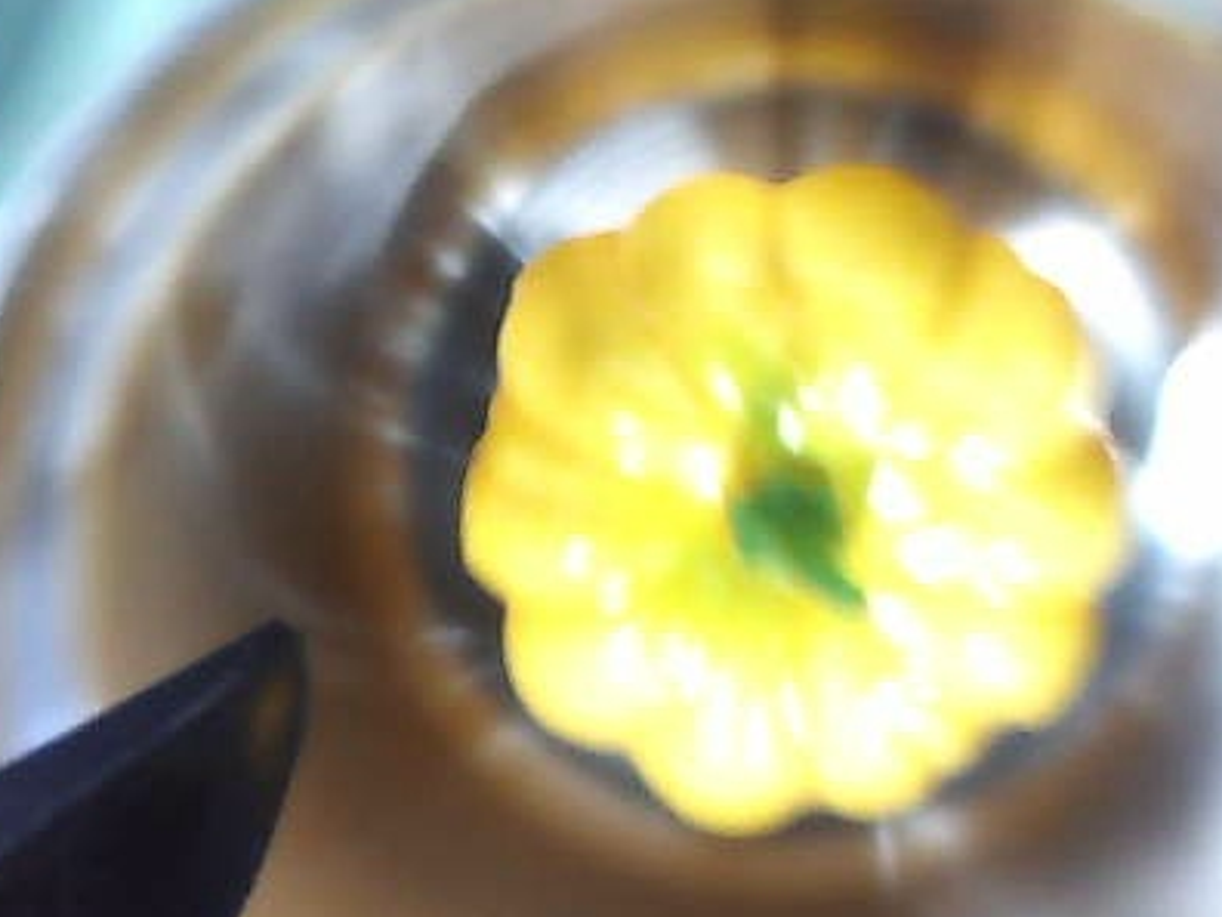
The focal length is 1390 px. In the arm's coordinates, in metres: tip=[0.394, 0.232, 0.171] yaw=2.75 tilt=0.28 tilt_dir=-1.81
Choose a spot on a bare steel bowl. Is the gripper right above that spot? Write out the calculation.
Bare steel bowl: at (192, 412)
Spot straight below the gripper: (837, 582)
Gap right in the picture ~ -0.065 m
Gap up in the picture ~ 0.019 m
Picture right, in the arm's axes = (cos(yaw), sin(yaw)) = (cos(2.75), sin(2.75)) = (-0.924, 0.382)
Picture up, in the arm's axes = (-sin(yaw), cos(yaw)) = (-0.382, -0.924)
Move = gap right * picture right + gap up * picture up = -0.065 * (-0.924, 0.382) + 0.019 * (-0.382, -0.924) = (0.053, -0.042) m
Goal = tip + move = (0.394, 0.232) + (0.053, -0.042) = (0.447, 0.190) m
Length of the move = sqrt(0.053**2 + (-0.042)**2) = 0.068 m
Lined up (within 0.02 m)? 0.068 >= 0.02, so no
